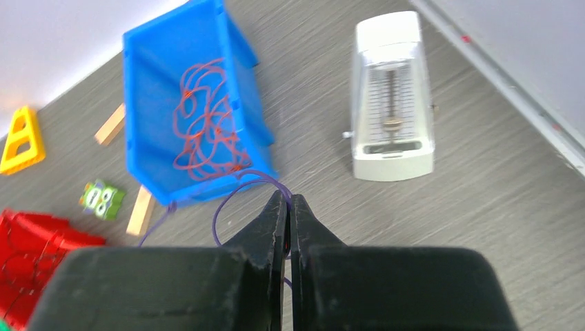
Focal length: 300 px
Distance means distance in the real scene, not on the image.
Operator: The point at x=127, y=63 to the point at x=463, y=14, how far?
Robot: 17.8 inches
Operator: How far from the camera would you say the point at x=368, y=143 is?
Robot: 12.0 inches
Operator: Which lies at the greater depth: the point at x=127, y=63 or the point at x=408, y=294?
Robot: the point at x=127, y=63
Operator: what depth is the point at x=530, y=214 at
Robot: 12.2 inches
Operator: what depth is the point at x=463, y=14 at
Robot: 15.6 inches
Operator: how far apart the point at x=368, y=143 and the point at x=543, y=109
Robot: 8.5 inches
